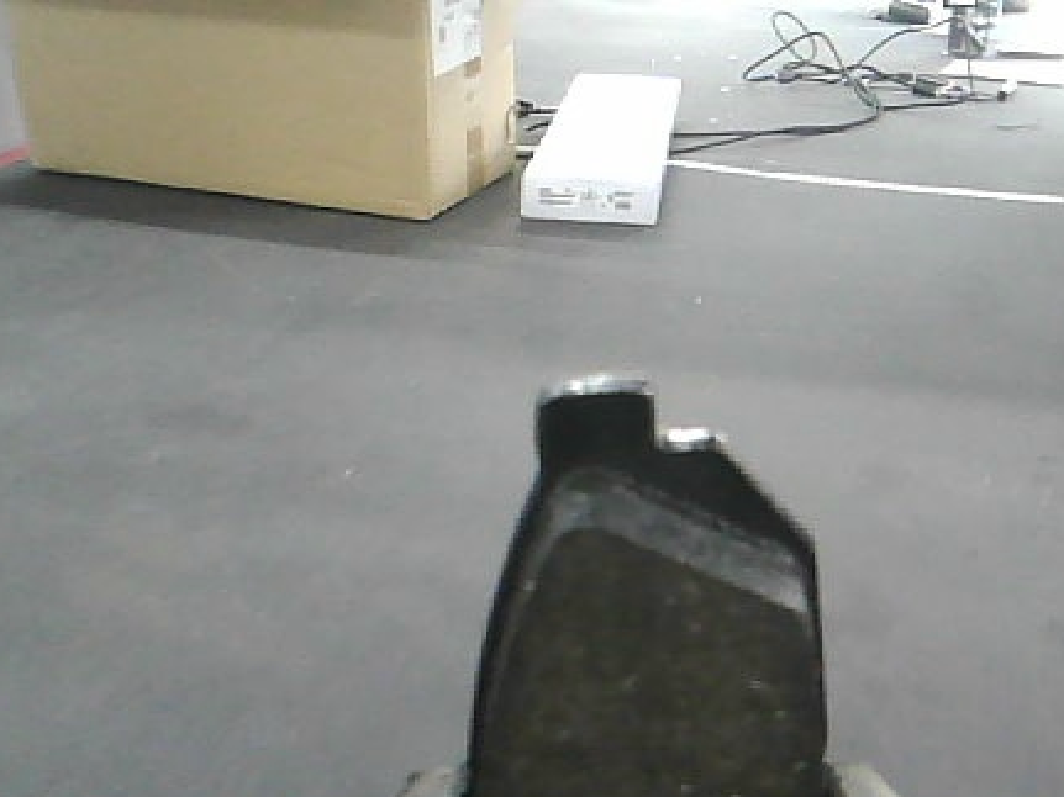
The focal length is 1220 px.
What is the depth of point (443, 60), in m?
1.18
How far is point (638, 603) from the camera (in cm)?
11.4
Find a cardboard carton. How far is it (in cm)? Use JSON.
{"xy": [260, 102], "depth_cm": 120.1}
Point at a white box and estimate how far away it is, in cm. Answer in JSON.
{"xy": [598, 149], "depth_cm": 132.4}
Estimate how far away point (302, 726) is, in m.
0.54
